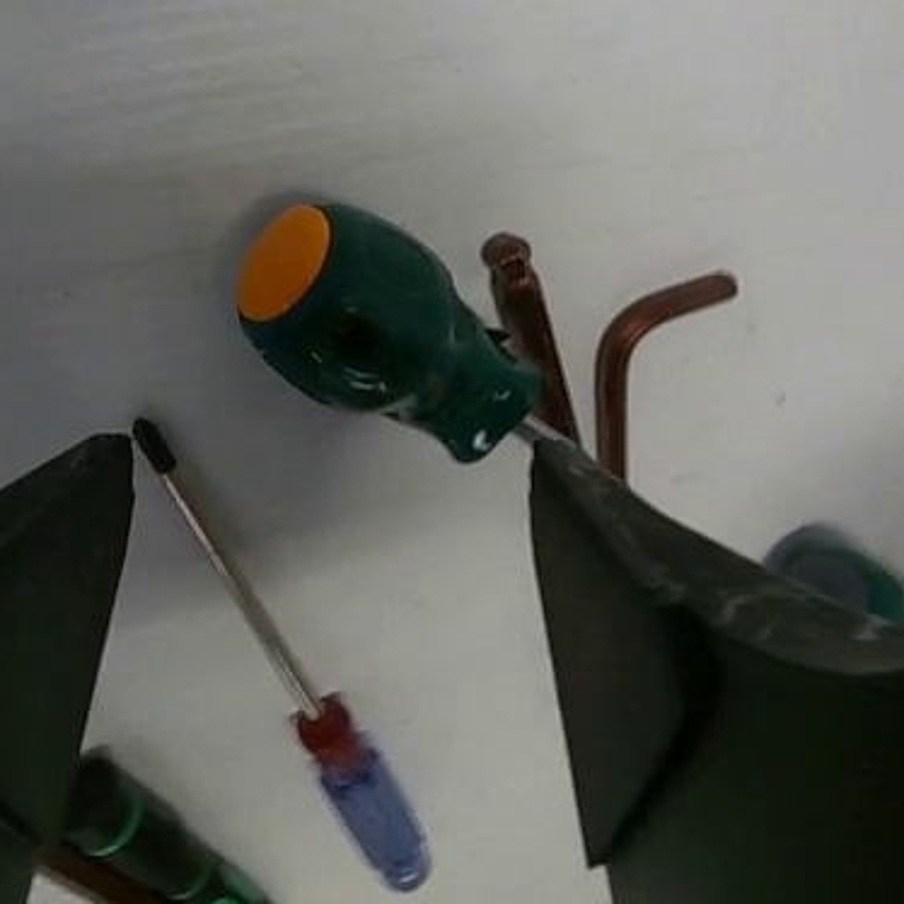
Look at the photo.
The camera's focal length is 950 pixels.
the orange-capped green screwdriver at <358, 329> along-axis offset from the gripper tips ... 2.2 cm.
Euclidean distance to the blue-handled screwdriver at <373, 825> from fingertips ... 15.0 cm.
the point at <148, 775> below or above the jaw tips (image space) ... Below.
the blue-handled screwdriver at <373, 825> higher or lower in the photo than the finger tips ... Lower.
